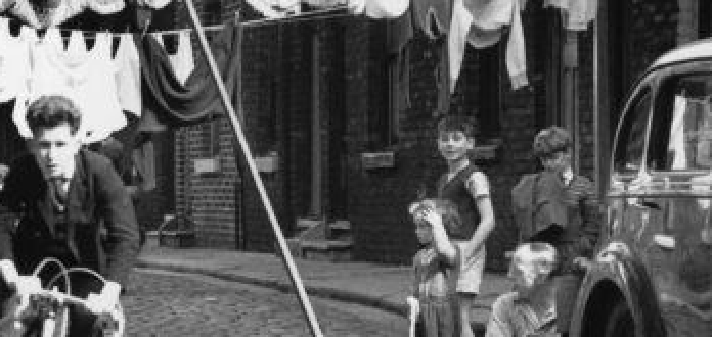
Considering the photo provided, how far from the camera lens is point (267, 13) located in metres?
16.9

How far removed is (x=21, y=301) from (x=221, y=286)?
14.9 metres

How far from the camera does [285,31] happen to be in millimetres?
28384

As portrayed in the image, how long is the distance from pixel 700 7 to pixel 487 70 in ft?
16.4

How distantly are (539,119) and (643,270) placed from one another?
37.1 ft

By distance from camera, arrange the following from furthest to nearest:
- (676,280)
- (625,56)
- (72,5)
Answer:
(625,56), (72,5), (676,280)

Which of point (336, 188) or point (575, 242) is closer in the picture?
point (575, 242)

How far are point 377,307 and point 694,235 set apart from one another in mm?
9772

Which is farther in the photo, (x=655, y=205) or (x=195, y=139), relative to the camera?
(x=195, y=139)

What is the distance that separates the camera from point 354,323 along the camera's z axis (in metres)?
16.3

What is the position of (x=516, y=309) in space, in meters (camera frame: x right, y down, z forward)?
(0.85, 0.75, 10.63)

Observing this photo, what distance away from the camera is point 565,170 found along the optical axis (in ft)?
38.0

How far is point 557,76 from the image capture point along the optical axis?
66.4 ft

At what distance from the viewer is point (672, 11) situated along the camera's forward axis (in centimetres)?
1754

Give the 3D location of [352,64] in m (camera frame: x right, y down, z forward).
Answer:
(-0.04, -1.36, 25.79)

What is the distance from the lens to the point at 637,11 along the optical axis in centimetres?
1823

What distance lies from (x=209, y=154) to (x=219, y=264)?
5.81 m

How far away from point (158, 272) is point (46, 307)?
724 inches

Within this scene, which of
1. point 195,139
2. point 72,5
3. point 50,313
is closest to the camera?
point 50,313

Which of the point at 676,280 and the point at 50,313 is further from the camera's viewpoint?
the point at 676,280

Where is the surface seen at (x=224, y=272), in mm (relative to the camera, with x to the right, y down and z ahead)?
(-1623, 1284, 24277)

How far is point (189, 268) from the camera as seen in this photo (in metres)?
25.8

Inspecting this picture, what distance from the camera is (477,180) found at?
10812 mm
